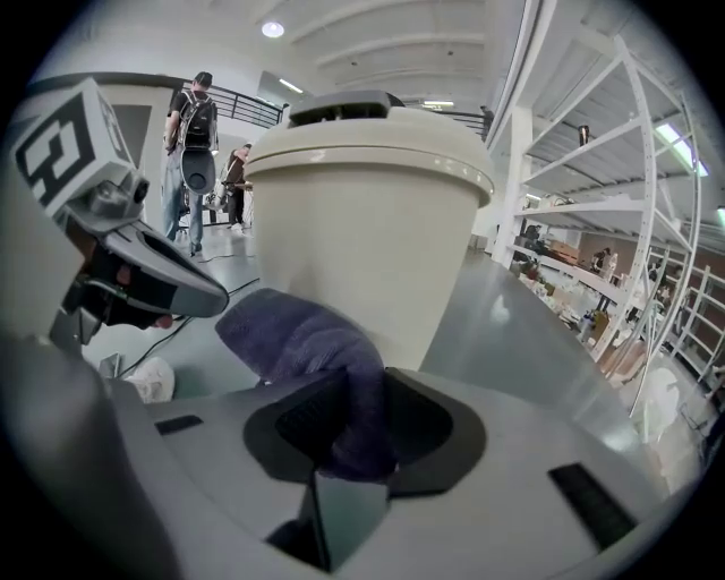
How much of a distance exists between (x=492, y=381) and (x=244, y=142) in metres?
6.366

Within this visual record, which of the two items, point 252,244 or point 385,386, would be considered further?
point 252,244

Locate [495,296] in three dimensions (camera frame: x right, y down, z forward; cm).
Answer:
(84.2, 7.9, 92.8)

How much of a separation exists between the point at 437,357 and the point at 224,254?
158.4cm

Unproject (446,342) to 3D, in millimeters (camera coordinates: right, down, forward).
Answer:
(276, 195, 516)

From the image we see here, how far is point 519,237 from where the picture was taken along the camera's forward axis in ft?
5.379

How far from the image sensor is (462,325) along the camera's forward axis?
0.612 m

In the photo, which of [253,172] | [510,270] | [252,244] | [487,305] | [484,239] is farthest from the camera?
[484,239]

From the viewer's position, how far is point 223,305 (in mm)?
118

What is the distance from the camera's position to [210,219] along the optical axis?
12.630 ft

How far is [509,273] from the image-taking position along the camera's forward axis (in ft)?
5.017

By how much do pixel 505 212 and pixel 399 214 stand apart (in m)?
2.769

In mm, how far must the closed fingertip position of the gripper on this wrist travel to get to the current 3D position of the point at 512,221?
2707

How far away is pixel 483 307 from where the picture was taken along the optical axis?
767mm

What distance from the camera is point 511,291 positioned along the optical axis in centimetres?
102.5

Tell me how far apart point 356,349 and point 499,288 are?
54.67 inches

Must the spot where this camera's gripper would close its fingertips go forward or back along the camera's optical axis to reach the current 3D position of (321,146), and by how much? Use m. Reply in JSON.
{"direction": "back", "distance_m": 0.027}

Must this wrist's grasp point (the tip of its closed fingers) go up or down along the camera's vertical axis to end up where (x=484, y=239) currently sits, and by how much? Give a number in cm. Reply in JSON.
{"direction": "up", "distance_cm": 82.7}

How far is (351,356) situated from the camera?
10.3cm

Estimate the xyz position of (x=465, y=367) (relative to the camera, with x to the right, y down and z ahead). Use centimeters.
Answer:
(28.7, 23.7, 41.3)

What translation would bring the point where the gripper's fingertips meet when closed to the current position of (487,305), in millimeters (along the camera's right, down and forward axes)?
(672, 62, 687)

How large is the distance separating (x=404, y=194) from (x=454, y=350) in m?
0.540

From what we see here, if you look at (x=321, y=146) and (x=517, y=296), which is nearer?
(x=321, y=146)

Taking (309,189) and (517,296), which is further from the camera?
(517,296)

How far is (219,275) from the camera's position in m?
0.778

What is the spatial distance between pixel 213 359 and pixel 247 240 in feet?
5.905

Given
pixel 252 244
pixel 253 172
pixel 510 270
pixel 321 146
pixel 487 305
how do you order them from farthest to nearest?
pixel 510 270 → pixel 252 244 → pixel 487 305 → pixel 253 172 → pixel 321 146
